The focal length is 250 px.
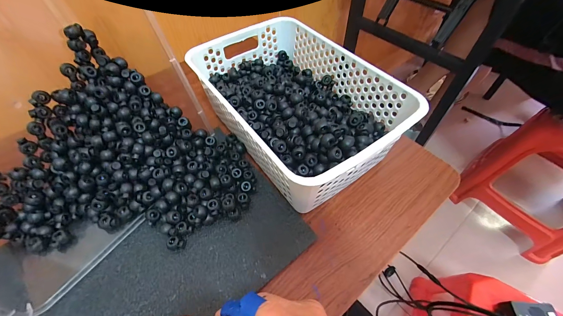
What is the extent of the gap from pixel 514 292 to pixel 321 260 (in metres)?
0.49

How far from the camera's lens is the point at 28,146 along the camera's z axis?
32.4 cm

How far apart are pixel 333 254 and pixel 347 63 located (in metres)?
0.27

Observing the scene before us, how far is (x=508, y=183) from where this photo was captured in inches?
38.37

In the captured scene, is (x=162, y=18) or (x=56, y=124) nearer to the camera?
(x=56, y=124)

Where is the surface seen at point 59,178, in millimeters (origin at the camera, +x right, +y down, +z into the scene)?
(-291, 27, 331)

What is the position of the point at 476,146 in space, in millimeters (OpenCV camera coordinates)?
(883, -52, 1138)

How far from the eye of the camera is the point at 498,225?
85.2 cm

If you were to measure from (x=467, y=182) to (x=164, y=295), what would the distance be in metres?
0.96

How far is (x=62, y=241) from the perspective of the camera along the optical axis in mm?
311

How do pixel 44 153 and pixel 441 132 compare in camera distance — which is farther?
pixel 441 132

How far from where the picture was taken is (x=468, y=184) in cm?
85.7

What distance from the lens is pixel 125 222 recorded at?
327 mm

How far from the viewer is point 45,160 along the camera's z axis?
34.0 cm

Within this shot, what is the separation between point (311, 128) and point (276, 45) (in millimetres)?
225

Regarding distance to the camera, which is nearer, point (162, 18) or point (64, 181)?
point (64, 181)

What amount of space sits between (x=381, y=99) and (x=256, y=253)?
0.890 feet

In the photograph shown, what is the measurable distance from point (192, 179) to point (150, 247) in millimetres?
98

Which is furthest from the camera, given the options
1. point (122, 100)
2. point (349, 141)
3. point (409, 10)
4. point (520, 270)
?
point (409, 10)

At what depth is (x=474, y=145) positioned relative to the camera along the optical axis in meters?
1.14

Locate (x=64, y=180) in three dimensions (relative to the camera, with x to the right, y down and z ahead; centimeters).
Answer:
(-28.7, 3.0, 33.2)

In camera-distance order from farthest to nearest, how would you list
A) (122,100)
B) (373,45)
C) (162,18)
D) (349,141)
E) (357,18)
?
(373,45), (357,18), (162,18), (122,100), (349,141)

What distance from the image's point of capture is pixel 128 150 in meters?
0.33
